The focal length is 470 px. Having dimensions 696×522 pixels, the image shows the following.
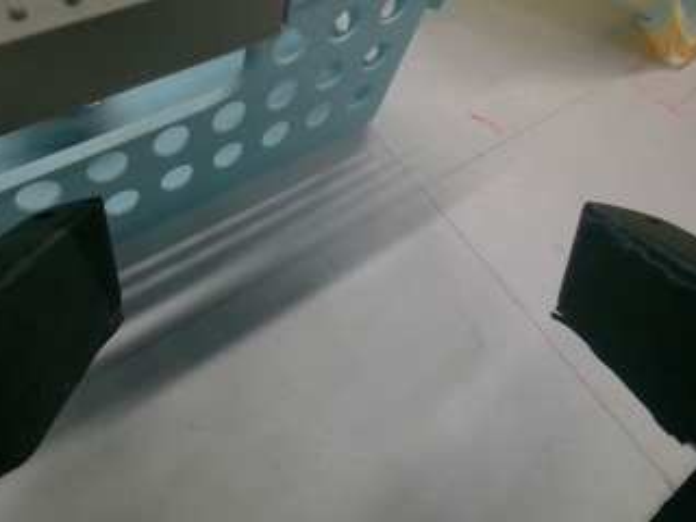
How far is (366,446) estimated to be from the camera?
0.12 meters

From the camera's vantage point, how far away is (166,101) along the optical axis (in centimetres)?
15.1

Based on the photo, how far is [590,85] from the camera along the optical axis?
0.20 m

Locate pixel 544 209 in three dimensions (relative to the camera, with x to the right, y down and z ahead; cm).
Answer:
(6.6, -1.7, 16.7)

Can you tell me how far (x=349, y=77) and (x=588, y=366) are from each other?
108 millimetres

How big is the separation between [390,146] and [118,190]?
9.3 cm

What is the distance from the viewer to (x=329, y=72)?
125 mm

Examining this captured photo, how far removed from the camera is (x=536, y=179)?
0.563 ft

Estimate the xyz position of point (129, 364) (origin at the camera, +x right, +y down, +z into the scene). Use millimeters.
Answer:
(-57, 27, 119)

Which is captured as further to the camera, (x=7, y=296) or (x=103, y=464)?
(x=103, y=464)

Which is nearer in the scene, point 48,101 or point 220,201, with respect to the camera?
point 48,101

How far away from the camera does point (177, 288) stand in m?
0.13

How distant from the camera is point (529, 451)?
130 mm

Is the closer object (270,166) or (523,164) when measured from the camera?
(270,166)

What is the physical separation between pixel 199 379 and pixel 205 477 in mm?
24

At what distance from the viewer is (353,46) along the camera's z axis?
118 millimetres

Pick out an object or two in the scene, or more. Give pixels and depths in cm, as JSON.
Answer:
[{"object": "white desk", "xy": [366, 392], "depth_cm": 12.8}]

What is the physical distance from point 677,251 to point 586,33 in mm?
179
